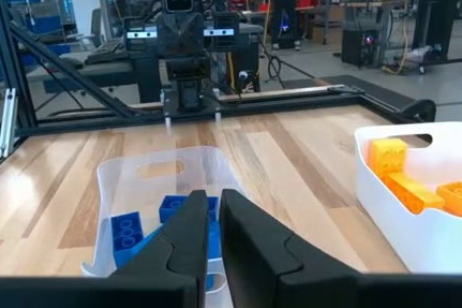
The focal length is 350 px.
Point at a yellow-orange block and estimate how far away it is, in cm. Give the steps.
Position in the image: (386, 159)
Edge pixels: (387, 138), (387, 174)
Size in the image = 174 − 138 = 36 px
Actual size ≈ 4.1 cm
Depth = focal length × actual size ÷ size in the image = 350 × 4.1 ÷ 36 = 39.9 cm
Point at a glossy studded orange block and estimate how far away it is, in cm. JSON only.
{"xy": [415, 195], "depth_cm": 34.3}
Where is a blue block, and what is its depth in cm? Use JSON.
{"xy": [127, 229], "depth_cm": 35.8}
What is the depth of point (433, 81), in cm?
372.8
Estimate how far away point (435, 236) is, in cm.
26.7
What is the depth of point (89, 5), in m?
4.781
